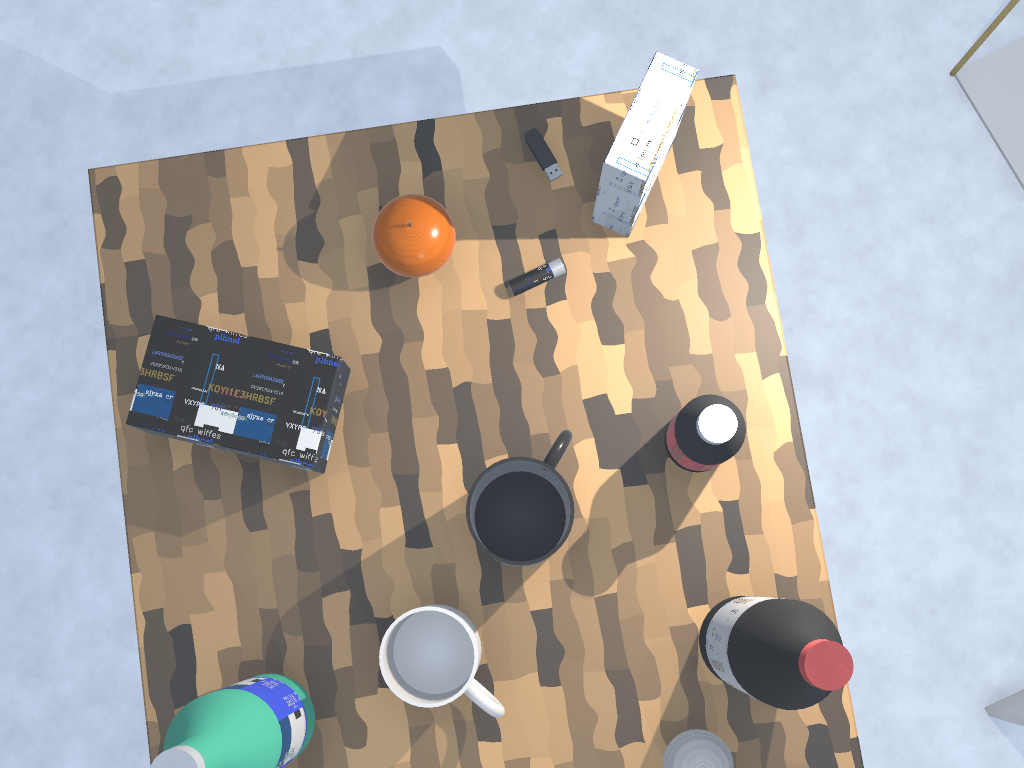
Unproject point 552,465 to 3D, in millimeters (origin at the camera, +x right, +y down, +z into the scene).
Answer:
(32, 64, 1014)

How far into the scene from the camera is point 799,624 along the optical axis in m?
0.864

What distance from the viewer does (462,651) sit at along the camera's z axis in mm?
1078

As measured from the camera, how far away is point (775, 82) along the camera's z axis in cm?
213.7

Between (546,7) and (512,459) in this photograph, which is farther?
(546,7)

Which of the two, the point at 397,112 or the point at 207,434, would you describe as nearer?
the point at 207,434

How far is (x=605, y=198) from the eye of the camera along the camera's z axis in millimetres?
1057

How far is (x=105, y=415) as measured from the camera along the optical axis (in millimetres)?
2061

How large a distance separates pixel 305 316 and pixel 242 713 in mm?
376

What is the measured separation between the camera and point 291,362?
1053mm

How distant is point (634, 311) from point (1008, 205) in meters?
1.228

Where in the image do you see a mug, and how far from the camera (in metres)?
(434, 659), 1.077 metres

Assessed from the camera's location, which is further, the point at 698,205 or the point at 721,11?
the point at 721,11

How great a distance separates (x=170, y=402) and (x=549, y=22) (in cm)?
131.5

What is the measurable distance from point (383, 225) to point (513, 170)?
0.141 m

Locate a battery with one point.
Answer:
(537,277)

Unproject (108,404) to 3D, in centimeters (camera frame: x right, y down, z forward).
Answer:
(-64.9, 3.3, 206.4)

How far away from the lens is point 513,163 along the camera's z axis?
1146mm

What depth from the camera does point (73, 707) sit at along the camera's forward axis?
78.48 inches
